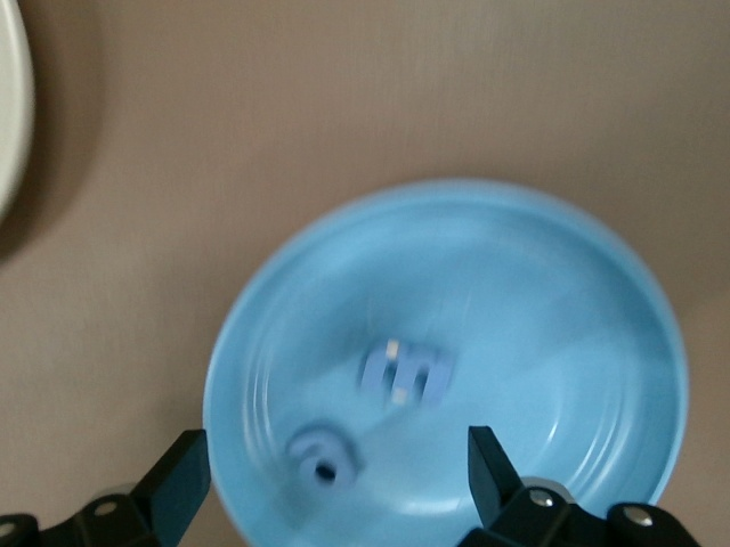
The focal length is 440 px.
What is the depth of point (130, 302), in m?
0.20
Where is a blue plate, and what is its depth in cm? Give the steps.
Position in the image: (491, 276)
Endpoints: (204, 410), (673, 317)
Size in the image = sqrt((673 - 204)^2 + (410 - 317)^2) = 478 px
Actual size: about 19.2 cm
Depth = focal length * actual size / size in the image = 440 * 19.2 / 478 = 17.7 cm
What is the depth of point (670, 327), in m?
0.17
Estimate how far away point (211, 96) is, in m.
0.18
